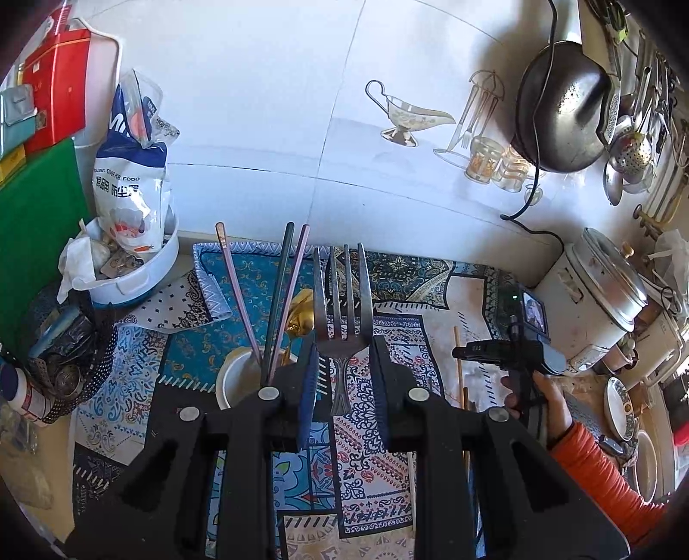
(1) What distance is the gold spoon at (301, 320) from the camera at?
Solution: It's 24.3 cm away.
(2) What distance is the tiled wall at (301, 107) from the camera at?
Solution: It's 29.0 cm away.
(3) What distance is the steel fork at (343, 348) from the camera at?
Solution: It's 12.4 cm away.
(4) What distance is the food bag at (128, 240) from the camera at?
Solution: It's 25.4 cm away.
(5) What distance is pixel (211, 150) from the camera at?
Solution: It's 31.6 cm away.
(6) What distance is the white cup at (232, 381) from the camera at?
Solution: It's 22.5 cm away.
